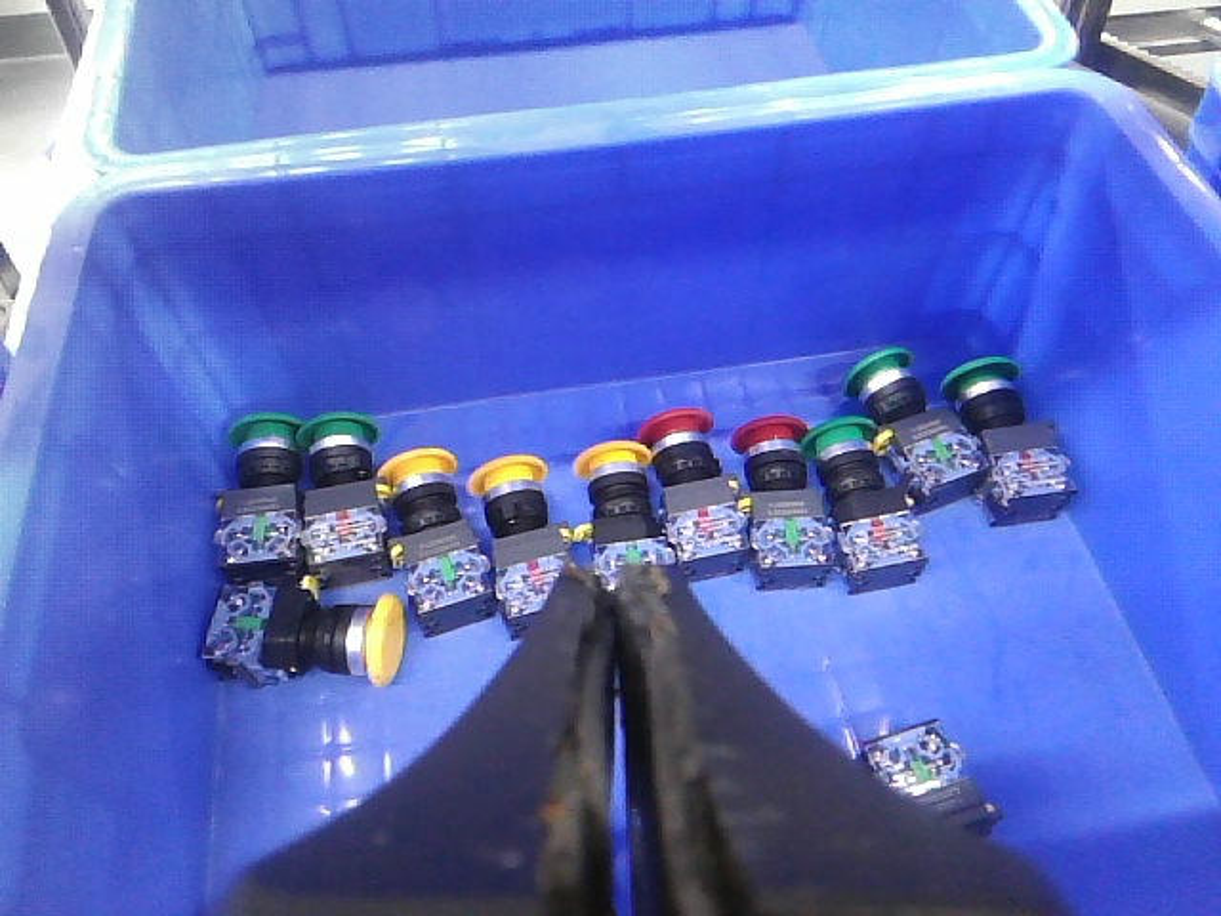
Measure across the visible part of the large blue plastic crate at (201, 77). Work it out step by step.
Real size ≈ 34.9 cm
Opposite edges: (96, 84), (922, 84)
Apparent size = 922 - 96 = 826 px
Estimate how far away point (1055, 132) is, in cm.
40.7
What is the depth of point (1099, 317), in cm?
40.9
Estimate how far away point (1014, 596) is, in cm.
42.9
